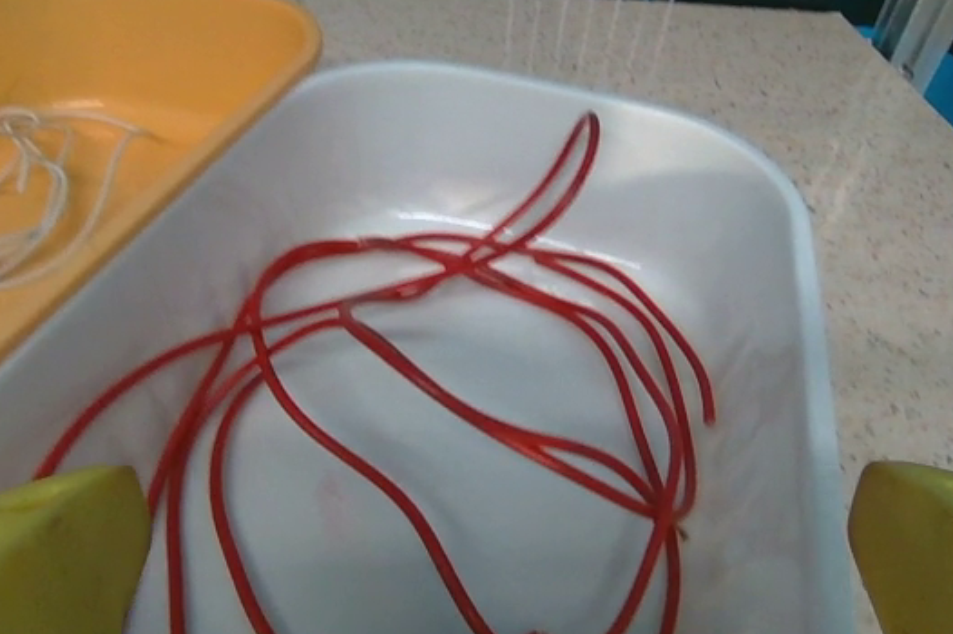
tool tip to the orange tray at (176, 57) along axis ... 227 mm
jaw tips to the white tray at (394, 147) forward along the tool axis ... 178 mm
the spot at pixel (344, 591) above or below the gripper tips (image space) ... below
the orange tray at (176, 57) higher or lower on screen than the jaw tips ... higher
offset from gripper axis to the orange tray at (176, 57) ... left by 131 mm and up by 11 mm
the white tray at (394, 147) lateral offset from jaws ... left by 36 mm
